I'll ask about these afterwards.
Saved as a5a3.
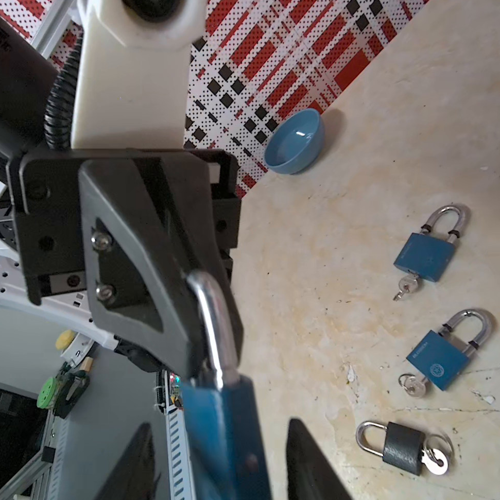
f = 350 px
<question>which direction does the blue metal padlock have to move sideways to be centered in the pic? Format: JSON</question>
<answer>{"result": "left"}</answer>
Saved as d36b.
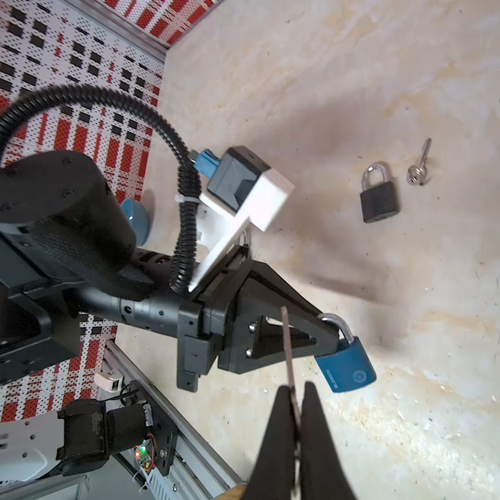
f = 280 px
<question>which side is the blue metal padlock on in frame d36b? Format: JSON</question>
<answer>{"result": "right"}</answer>
